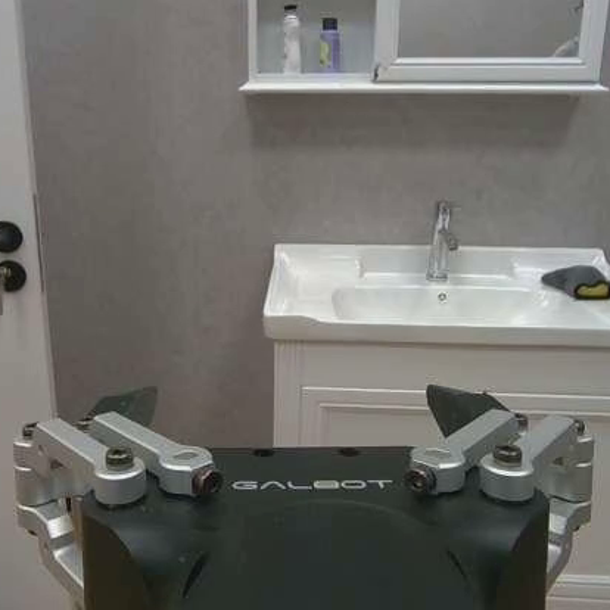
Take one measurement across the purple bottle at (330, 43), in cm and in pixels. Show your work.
Physical size ~ 11.7 cm
Endpoints: (330, 18), (330, 71)
Size in pixels = 71 - 18 = 53 px
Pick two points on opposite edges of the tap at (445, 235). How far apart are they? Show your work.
Physical size ~ 18.8 cm
Endpoints: (439, 280), (450, 203)
Size in pixels = sqrt((450 - 439)**2 + (280 - 203)**2) = 78 px
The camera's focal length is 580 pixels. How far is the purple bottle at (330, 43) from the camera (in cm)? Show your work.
Distance = focal length * physical size / size in pixels = 580 * 11.7 / 53 = 128.0 cm
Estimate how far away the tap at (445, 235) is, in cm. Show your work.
Distance = focal length * physical size / size in pixels = 580 * 18.8 / 78 = 139.8 cm
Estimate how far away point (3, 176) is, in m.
0.915
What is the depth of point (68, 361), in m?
1.608
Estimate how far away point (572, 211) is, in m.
1.419
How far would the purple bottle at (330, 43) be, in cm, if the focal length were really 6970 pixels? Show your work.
Distance = focal length * physical size / size in pixels = 6970 * 11.7 / 53 = 1538.7 cm
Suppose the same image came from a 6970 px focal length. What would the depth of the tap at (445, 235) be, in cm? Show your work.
Distance = focal length * physical size / size in pixels = 6970 * 18.8 / 78 = 1679.9 cm
